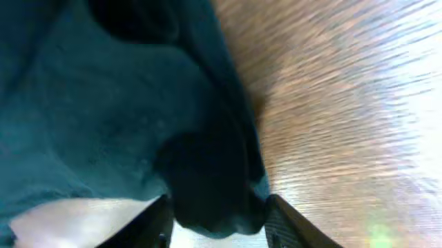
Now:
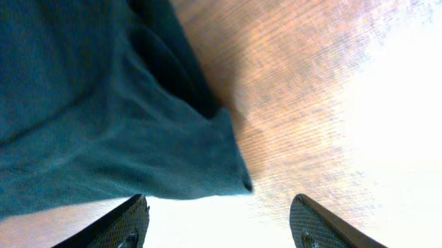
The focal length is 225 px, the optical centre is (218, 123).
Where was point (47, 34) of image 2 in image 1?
out of view
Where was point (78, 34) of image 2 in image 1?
out of view
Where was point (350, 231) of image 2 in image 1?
on the gripper
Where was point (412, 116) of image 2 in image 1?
out of view
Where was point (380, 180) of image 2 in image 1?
out of view
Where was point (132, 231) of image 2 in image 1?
on the gripper
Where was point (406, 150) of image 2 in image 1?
out of view
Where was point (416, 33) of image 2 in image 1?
out of view
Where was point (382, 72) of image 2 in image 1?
out of view
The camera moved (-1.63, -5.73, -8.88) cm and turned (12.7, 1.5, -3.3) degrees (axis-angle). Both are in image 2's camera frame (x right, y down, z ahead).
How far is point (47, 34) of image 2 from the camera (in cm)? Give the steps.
Same point in image 1: out of view, so can't triangulate
Depth by eye ≈ 15.3 cm
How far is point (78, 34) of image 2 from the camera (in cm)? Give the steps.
Same point in image 1: out of view, so can't triangulate
Depth by eye ≈ 14.6 cm
